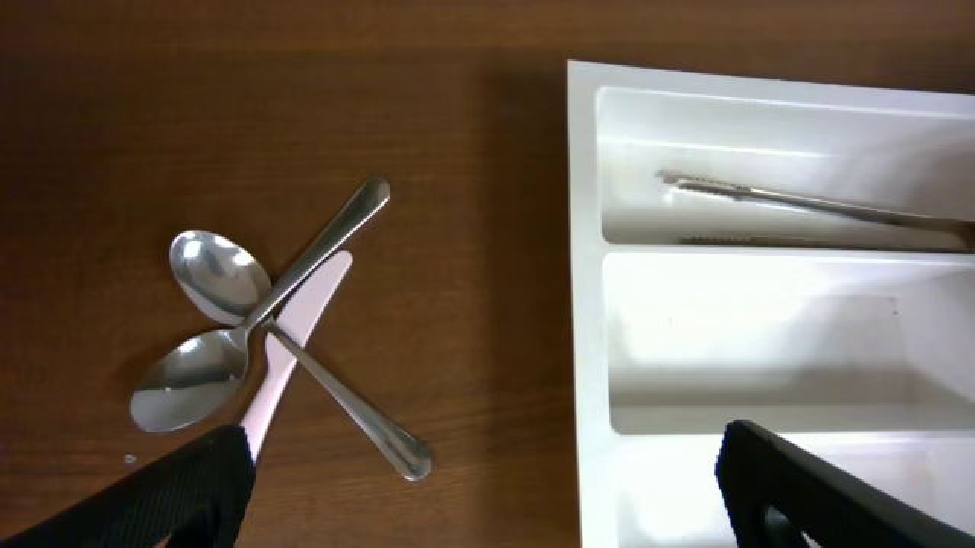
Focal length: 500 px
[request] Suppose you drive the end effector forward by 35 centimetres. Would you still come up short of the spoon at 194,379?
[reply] No
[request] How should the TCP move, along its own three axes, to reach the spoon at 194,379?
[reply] Left: 160 millimetres, then down: 96 millimetres, then forward: 143 millimetres
